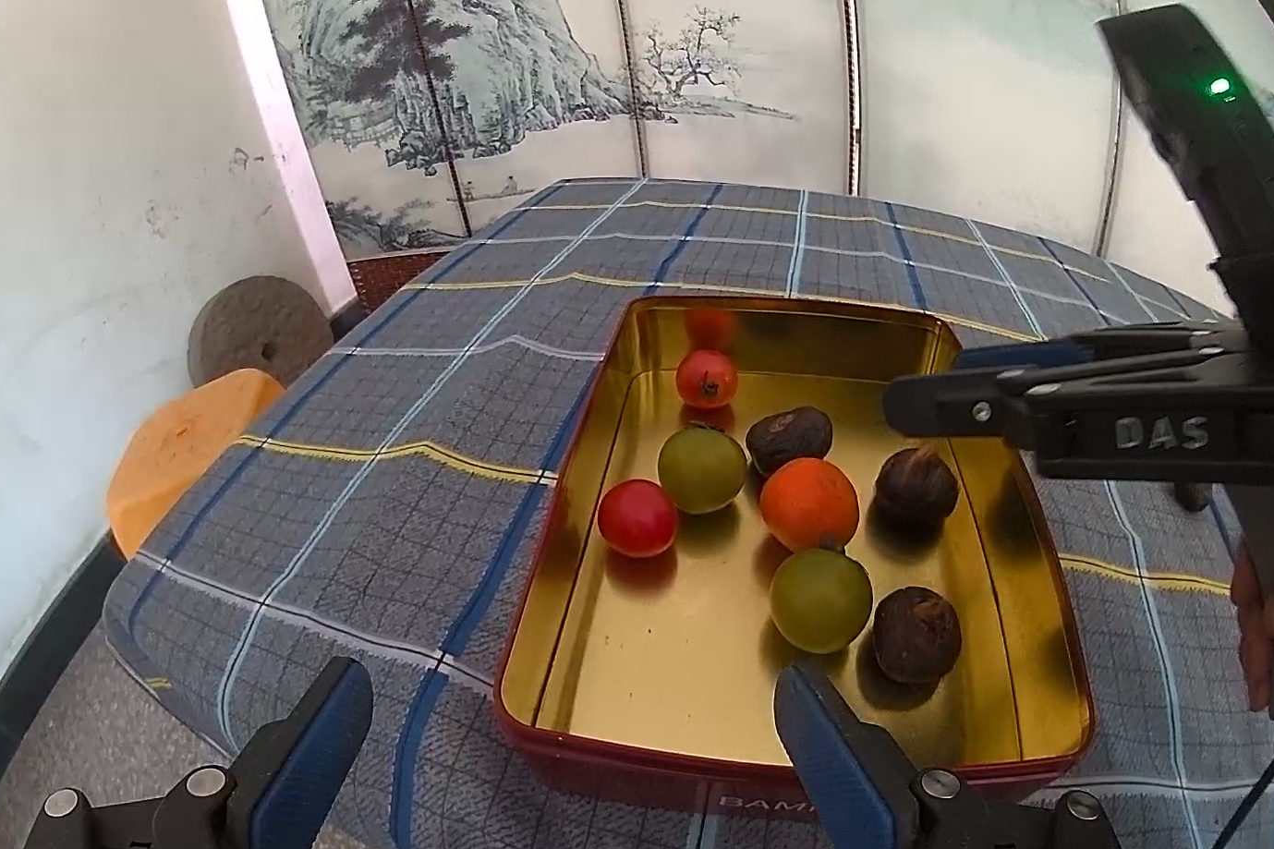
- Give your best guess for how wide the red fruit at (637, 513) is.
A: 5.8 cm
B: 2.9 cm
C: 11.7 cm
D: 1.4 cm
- B
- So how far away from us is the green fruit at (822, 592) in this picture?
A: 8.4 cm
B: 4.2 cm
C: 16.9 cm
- C
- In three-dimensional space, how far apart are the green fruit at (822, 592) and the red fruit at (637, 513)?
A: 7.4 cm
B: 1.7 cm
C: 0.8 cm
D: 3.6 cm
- A
